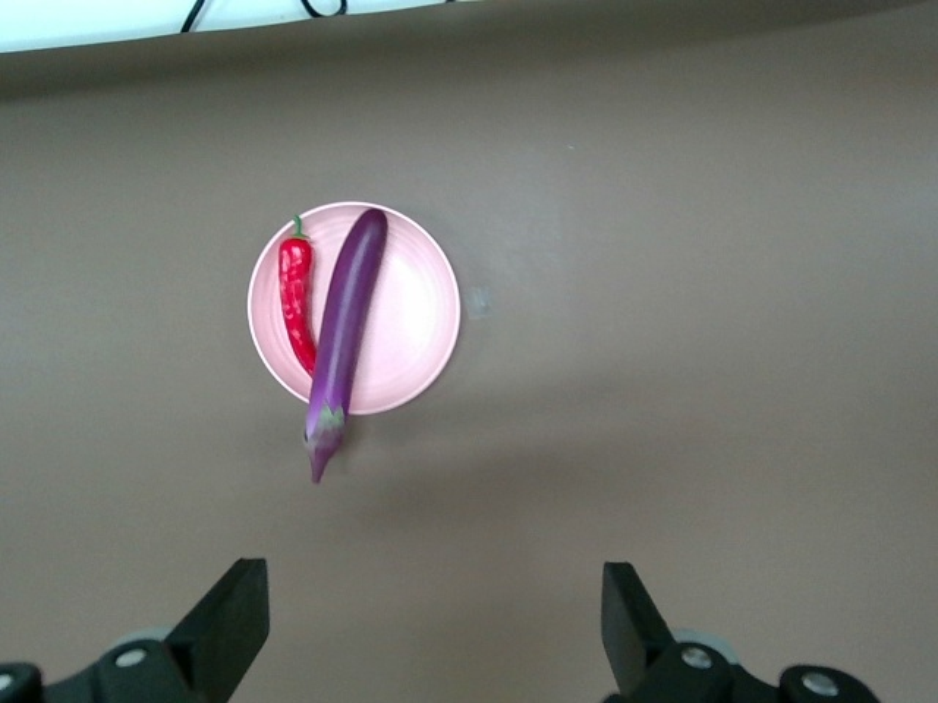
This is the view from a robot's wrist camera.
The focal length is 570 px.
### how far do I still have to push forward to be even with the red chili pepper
373 mm or so.

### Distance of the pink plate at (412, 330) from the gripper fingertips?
402 mm, roughly.

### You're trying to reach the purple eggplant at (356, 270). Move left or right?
Left.

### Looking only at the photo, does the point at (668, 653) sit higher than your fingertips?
No.

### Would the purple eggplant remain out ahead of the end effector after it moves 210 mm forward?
yes

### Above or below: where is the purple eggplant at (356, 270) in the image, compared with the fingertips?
The purple eggplant at (356, 270) appears above the fingertips in the image.

